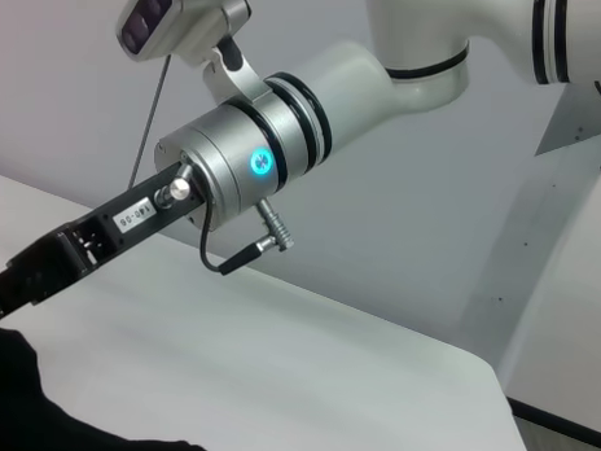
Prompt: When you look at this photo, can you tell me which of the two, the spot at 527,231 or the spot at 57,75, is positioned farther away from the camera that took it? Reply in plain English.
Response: The more distant is the spot at 527,231.

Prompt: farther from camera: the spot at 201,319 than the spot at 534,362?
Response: no

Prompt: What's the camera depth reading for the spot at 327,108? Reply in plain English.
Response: The spot at 327,108 sits about 465 millimeters away.

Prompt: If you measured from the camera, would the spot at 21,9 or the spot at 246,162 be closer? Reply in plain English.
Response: That would be the spot at 246,162.

